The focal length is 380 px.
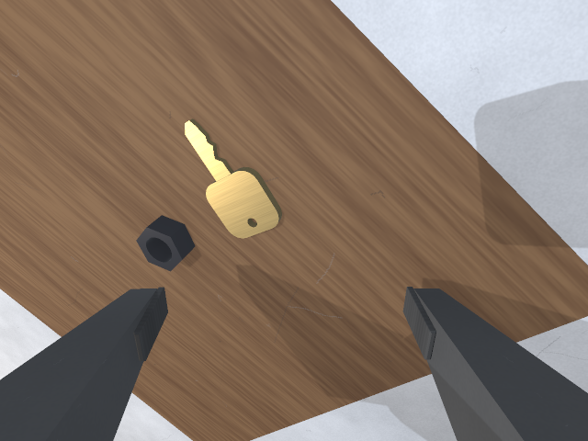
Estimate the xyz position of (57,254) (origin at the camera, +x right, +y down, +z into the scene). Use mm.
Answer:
(-127, 18, 202)

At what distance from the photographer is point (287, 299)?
0.16m

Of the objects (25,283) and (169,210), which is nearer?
(169,210)

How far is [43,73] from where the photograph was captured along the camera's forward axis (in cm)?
14.2

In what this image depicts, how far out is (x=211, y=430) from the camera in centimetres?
24.8

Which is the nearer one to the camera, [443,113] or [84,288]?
[443,113]

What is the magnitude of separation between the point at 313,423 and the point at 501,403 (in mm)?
154

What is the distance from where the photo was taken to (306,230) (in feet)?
0.45

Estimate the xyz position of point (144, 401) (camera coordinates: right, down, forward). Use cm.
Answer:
(-10.3, 12.6, 26.1)

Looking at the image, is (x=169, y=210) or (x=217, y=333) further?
(x=217, y=333)

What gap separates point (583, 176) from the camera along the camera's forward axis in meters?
0.10

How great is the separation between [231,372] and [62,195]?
0.12m

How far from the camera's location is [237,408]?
0.22 meters

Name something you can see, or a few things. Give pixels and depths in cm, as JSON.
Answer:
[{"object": "nut", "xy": [172, 236], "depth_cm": 15.0}, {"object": "key", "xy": [234, 189], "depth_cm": 13.5}]

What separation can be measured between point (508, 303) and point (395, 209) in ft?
0.16

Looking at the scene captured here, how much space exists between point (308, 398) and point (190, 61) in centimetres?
16.4

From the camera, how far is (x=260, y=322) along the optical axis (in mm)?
174

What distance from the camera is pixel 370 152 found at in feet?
0.38
